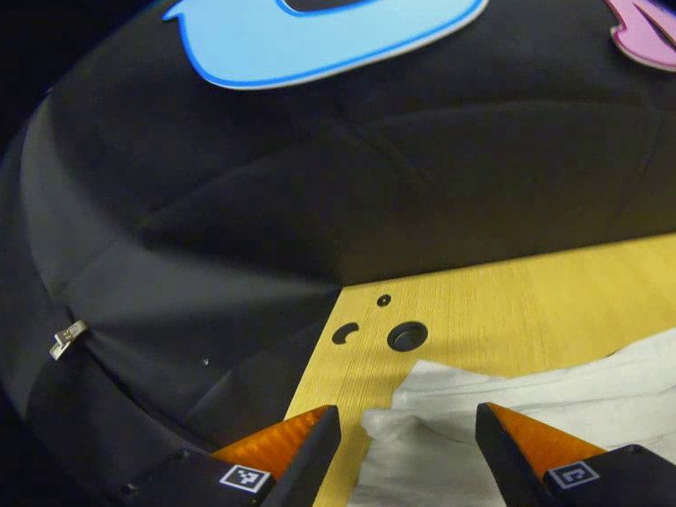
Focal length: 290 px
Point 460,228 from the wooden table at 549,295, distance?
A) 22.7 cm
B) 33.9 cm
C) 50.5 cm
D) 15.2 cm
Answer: D
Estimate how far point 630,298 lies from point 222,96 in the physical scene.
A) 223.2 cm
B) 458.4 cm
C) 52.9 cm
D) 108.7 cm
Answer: C
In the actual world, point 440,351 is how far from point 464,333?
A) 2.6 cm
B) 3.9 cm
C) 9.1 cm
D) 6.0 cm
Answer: B
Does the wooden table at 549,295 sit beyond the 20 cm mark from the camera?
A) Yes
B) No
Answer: A
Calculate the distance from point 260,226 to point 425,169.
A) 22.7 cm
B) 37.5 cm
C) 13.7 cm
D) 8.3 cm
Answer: A
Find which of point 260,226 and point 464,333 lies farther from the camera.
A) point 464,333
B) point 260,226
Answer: B
